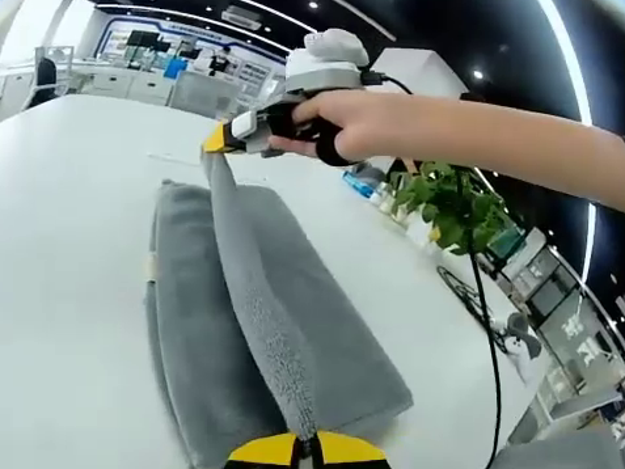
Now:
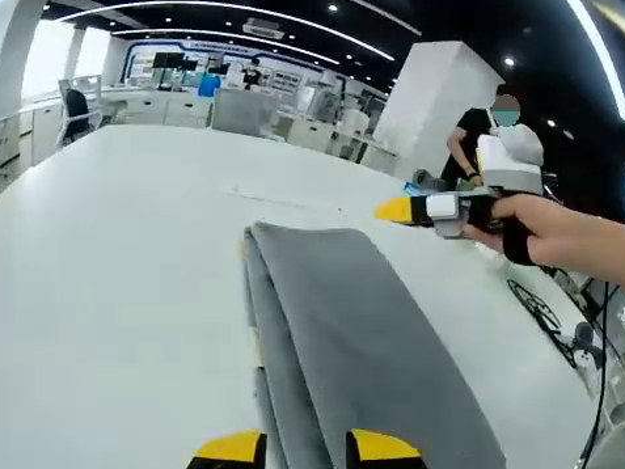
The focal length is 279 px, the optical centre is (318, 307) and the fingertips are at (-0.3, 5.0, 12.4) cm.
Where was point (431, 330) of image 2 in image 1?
[338, 289]
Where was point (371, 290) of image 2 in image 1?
[275, 245]
